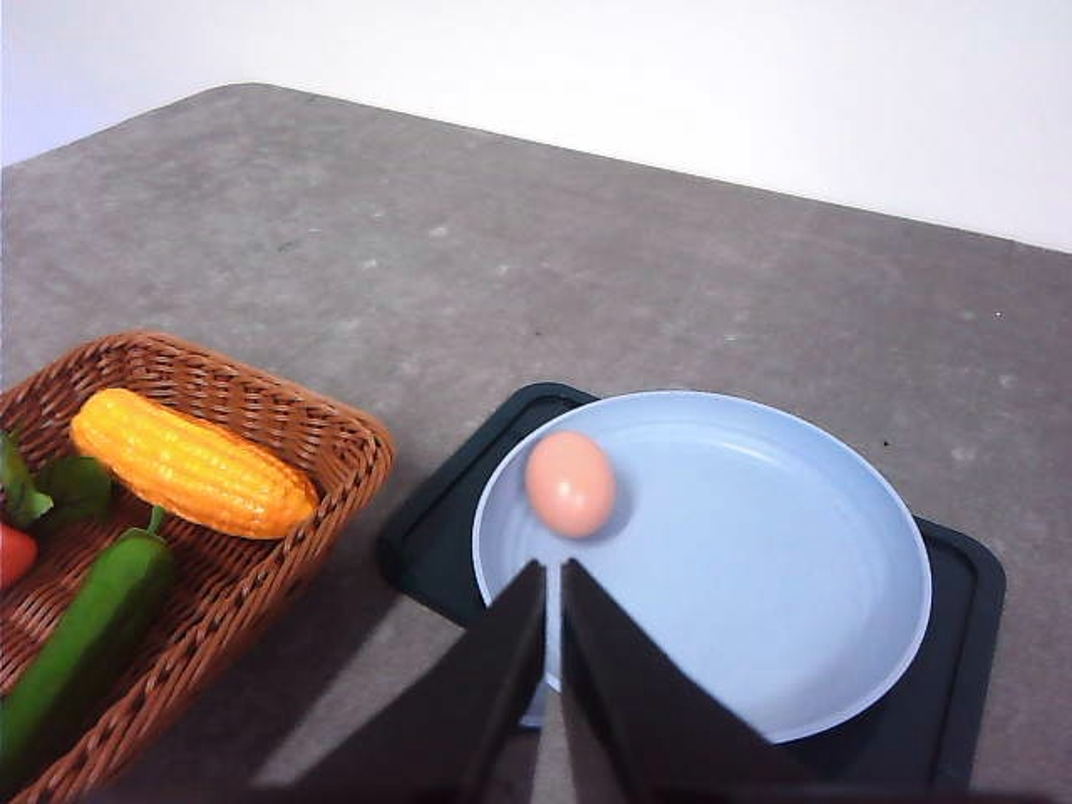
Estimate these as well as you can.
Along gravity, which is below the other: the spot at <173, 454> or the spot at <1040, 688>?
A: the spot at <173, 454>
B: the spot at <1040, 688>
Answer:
B
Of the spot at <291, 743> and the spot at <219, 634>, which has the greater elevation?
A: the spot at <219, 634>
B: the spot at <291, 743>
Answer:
A
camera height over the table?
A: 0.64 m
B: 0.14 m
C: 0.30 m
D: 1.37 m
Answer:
C
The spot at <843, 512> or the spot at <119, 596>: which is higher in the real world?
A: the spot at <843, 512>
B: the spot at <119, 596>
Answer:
B
